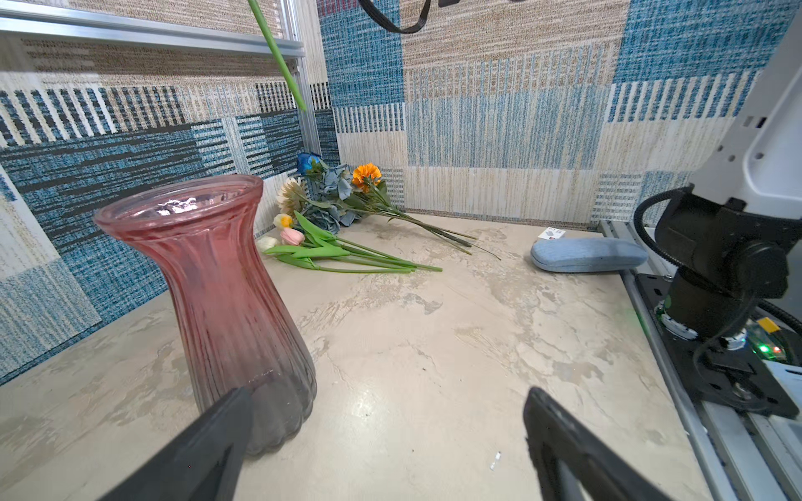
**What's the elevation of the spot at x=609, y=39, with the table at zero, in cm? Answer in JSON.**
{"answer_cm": 30.8}

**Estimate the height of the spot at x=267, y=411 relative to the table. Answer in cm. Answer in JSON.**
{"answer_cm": 5.0}

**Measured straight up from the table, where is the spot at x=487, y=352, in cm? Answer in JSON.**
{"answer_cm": 0.0}

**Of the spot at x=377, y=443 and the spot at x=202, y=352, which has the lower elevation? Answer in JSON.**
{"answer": "spot at x=377, y=443"}

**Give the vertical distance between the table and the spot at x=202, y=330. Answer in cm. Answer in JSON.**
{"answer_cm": 13.1}

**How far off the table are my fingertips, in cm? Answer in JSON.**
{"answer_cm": 17.6}

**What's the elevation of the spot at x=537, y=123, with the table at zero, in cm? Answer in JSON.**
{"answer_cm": 18.6}

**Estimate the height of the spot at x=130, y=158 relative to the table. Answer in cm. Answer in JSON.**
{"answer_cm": 20.9}

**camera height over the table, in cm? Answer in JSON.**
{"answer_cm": 26.3}

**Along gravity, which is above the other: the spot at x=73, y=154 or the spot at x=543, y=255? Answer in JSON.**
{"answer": "spot at x=73, y=154"}

